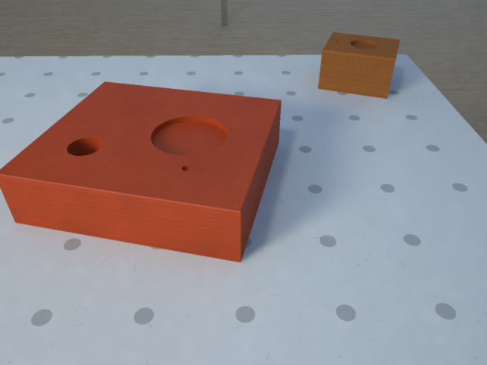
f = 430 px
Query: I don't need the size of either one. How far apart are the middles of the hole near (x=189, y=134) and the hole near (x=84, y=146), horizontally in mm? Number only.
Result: 72
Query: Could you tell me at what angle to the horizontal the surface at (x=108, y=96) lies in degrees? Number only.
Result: 0
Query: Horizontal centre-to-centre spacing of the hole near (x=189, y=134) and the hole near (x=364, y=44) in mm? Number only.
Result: 247
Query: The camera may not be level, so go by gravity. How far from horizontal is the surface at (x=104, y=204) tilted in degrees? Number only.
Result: 90
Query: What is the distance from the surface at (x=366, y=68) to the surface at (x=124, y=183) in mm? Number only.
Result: 287
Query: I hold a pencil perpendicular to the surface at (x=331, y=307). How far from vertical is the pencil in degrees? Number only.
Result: 0
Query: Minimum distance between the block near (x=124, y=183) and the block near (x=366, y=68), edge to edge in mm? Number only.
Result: 121
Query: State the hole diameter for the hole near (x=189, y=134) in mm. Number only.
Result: 55
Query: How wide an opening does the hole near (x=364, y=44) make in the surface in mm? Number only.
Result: 29
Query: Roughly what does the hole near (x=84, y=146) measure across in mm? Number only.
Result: 23
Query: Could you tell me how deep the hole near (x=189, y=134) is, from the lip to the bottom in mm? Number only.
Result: 5
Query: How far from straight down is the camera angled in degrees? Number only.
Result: 53
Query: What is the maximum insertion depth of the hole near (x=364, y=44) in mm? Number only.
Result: 4
